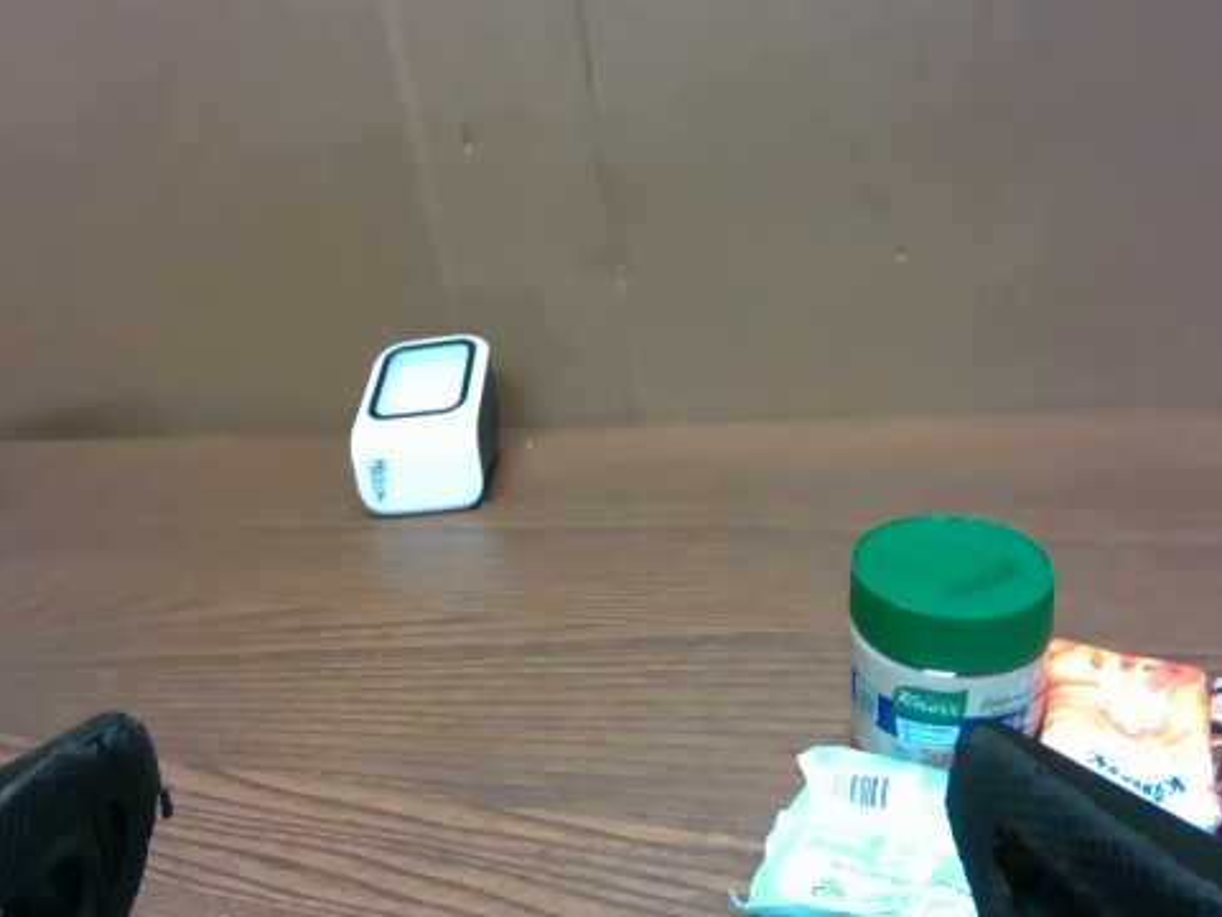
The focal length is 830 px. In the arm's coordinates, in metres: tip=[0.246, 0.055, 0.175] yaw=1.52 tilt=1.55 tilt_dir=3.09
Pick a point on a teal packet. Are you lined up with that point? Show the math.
Teal packet: at (869, 829)
Where the gripper would land if lowered straight down: below the picture
Offset right in the picture ~ 0.077 m
Offset up in the picture ~ 0.121 m
Picture right, in the arm's axes = (cos(yaw), sin(yaw)) = (cos(1.52), sin(1.52)) = (0.051, 0.999)
Picture up, in the arm's axes = (-sin(yaw), cos(yaw)) = (-0.999, 0.051)
Move = offset right * picture right + offset up * picture up = 0.077 * (0.051, 0.999) + 0.121 * (-0.999, 0.051) = (-0.117, 0.083) m
New position = tip + move = (0.246, 0.055) + (-0.117, 0.083) = (0.129, 0.138) m
Distance to move = sqrt((-0.117)**2 + 0.083**2) = 0.143 m
Lined up (within 0.02 m)? 0.143 >= 0.02, so no
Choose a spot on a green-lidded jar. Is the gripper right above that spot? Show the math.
Green-lidded jar: at (950, 635)
Where the gripper would land if lowered straight down: below the picture
Offset right in the picture ~ 0.110 m
Offset up in the picture ~ 0.144 m
Picture right, in the arm's axes = (cos(yaw), sin(yaw)) = (cos(1.52), sin(1.52)) = (0.051, 0.999)
Picture up, in the arm's axes = (-sin(yaw), cos(yaw)) = (-0.999, 0.051)
Move = offset right * picture right + offset up * picture up = 0.110 * (0.051, 0.999) + 0.144 * (-0.999, 0.051) = (-0.138, 0.117) m
New position = tip + move = (0.246, 0.055) + (-0.138, 0.117) = (0.108, 0.172) m
Distance to move = sqrt((-0.138)**2 + 0.117**2) = 0.181 m
Lined up (within 0.02 m)? 0.181 >= 0.02, so no
